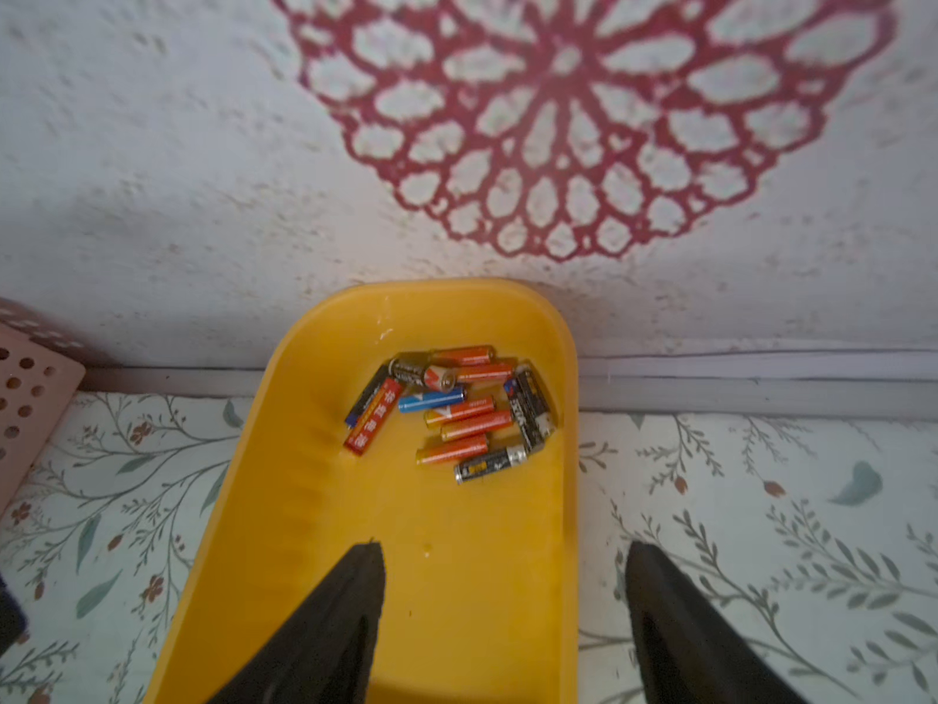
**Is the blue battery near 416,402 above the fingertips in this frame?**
Yep.

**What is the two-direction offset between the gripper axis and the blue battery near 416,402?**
Go 5.7 centimeters to the left and 5.4 centimeters down.

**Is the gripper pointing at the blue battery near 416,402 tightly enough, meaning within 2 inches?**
Nope.

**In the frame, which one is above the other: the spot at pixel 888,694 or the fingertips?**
In the frame, the fingertips are above the spot at pixel 888,694.

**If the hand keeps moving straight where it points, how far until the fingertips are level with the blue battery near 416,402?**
About 14.6 centimeters, forward only.

